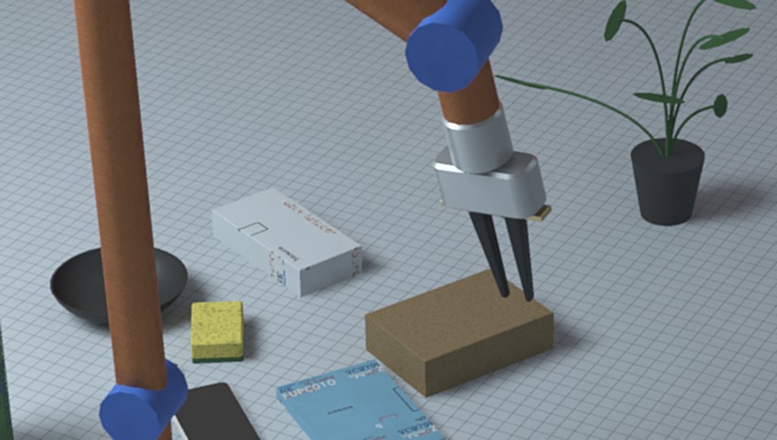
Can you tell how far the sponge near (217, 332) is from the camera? 2.99 m
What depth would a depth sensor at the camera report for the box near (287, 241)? 3.14 m
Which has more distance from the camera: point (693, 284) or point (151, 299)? point (693, 284)
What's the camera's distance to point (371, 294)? 3.10 m
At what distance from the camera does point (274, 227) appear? 3.17 m
